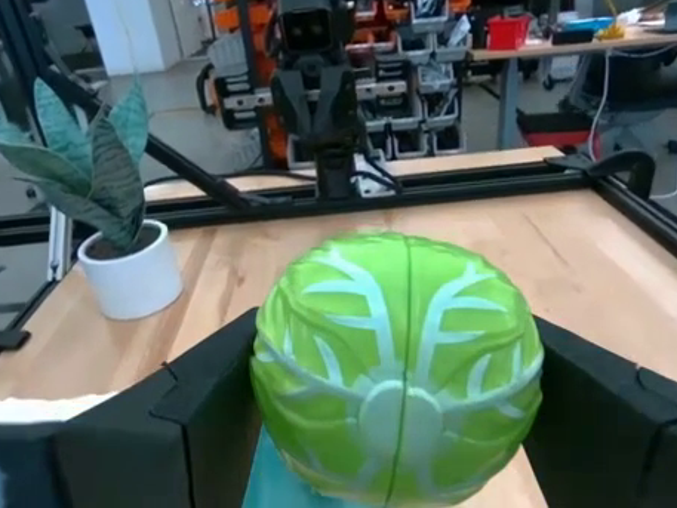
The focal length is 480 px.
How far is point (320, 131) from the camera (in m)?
0.420
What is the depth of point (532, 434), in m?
0.086
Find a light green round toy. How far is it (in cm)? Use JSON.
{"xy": [397, 360], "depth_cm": 7.4}
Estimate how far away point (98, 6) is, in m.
4.822
